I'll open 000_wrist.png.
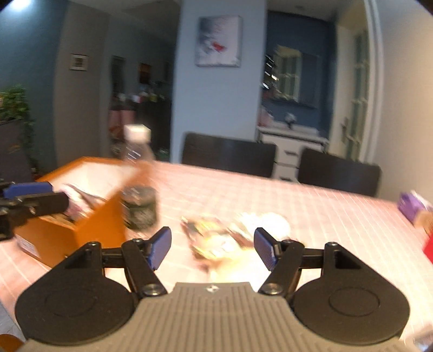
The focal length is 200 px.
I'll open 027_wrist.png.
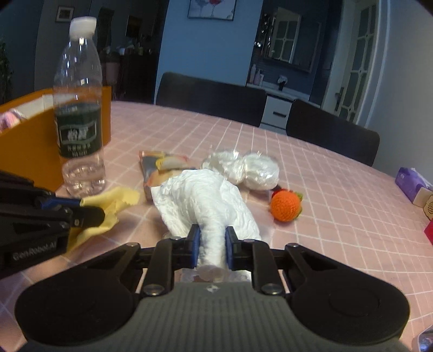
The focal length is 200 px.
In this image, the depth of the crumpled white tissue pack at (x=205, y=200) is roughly 141 mm.
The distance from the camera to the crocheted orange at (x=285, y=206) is 251 mm.
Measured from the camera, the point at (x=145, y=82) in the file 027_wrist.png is 3053 mm away.
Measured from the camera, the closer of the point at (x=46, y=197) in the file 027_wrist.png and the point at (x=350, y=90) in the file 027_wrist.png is the point at (x=46, y=197) in the file 027_wrist.png.
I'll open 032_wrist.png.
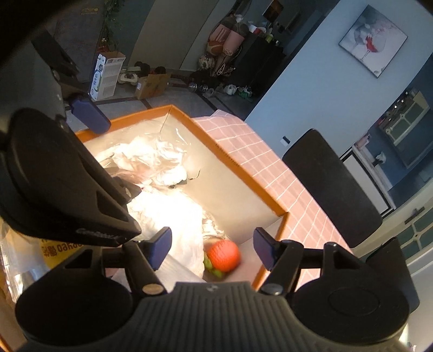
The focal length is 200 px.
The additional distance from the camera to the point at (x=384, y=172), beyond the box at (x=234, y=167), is 1456 mm.
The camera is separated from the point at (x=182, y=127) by 265 mm.
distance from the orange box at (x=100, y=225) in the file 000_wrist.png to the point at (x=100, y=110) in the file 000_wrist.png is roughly 2758 mm
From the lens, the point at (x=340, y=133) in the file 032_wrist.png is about 1477 mm away.
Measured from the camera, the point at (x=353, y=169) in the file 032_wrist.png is 1528 mm away.
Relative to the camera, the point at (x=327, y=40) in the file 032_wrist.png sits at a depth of 1233 mm.
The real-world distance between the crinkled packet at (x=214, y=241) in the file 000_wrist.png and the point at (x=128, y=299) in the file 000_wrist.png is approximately 330 mm.
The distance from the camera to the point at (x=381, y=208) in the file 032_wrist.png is 1418 mm.
